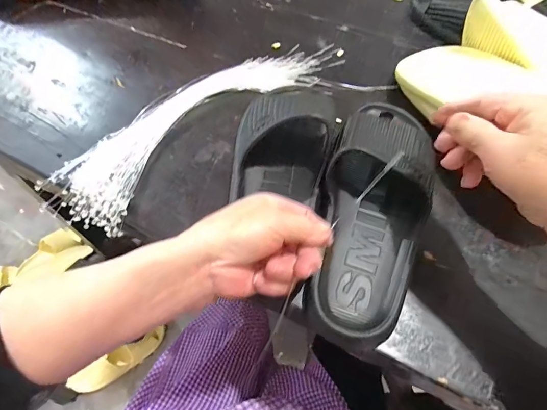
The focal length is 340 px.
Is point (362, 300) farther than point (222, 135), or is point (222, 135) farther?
point (222, 135)

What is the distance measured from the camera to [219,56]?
521 millimetres

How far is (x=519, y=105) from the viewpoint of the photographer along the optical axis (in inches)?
9.07

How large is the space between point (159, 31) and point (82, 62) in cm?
12.7

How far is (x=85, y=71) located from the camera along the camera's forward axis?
1.600 ft

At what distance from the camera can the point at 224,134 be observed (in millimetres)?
427

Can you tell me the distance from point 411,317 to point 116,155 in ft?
1.167

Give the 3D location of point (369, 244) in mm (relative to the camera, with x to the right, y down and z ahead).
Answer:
(95, 38, 338)

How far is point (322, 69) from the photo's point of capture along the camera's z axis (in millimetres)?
493

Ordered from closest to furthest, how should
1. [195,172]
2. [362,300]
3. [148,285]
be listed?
[148,285] → [362,300] → [195,172]

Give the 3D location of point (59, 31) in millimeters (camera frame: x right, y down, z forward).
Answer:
(-338, -274, 543)

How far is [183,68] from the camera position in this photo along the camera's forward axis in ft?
1.642

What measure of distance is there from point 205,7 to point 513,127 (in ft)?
1.724

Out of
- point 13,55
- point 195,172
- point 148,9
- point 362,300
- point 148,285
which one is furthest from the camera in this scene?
point 148,9

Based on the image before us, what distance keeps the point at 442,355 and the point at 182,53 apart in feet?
1.665

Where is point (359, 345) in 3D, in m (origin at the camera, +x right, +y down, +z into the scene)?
(0.075, 0.123, 0.299)

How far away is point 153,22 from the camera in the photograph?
559mm

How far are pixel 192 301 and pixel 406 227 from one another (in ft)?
0.698

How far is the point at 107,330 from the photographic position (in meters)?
0.236

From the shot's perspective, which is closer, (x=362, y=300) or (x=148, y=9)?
(x=362, y=300)

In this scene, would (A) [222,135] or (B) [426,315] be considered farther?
(A) [222,135]

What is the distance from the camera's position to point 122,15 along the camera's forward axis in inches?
22.33

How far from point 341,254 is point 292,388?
14.58 inches
